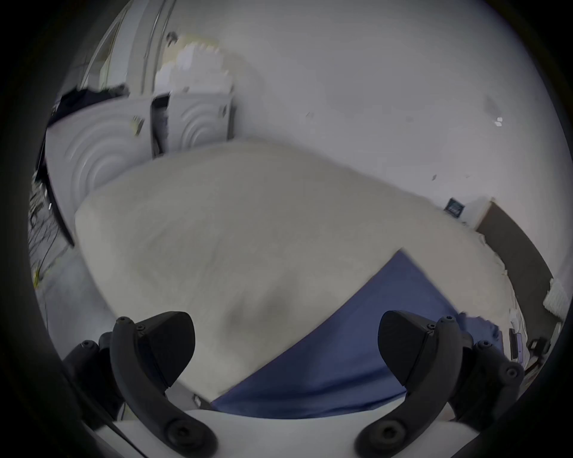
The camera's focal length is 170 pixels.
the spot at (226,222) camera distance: 38 cm.
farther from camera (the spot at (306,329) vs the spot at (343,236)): The spot at (343,236).
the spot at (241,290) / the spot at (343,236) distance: 29 cm.
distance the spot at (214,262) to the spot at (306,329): 20 cm.
